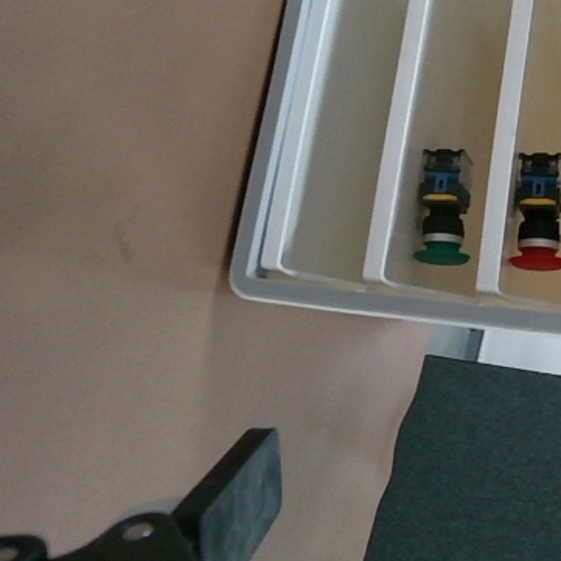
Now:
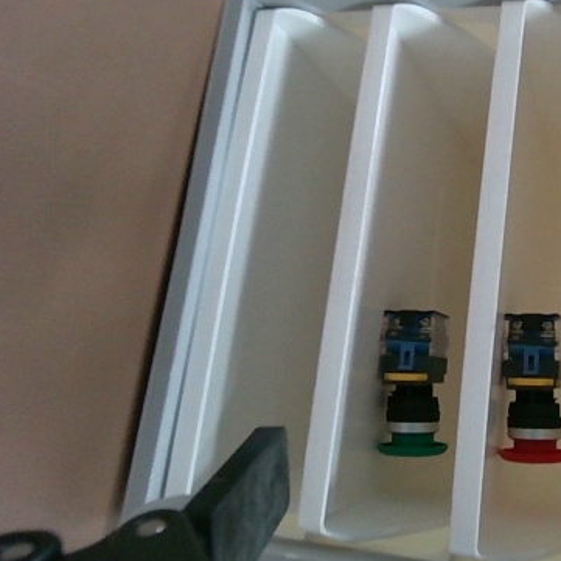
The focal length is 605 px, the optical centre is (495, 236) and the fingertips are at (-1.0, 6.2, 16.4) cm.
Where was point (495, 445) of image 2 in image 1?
[508, 255]
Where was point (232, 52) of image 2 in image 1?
out of view
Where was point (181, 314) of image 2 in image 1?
[273, 133]
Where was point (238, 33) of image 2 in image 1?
out of view
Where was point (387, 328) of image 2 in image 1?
[426, 163]
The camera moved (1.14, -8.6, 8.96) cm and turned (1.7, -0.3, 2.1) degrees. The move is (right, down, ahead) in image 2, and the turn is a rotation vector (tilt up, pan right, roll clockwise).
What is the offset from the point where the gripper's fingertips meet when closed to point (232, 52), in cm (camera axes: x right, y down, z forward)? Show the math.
Match in image 1: out of view, so can't triangulate
Depth by eye: about 30.5 cm
Right of the camera: about -13.4 cm
Down from the camera: about -9.4 cm
From the fingertips = (right, down, depth) - fingertips = (-13.4, -9.4, 30.5) - (-1.0, 6.2, 16.4) = (-12.4, -15.6, 14.1) cm
Would the fingertips close on that exact spot? no
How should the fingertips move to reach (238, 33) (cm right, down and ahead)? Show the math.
Match in image 1: out of view, so can't triangulate
Depth by eye: about 30.8 cm
Right of the camera: about -13.2 cm
Down from the camera: about -10.5 cm
From the fingertips = (right, down, depth) - fingertips = (-13.2, -10.5, 30.8) - (-1.0, 6.2, 16.4) = (-12.2, -16.7, 14.4) cm
Would the fingertips close on that exact spot? no
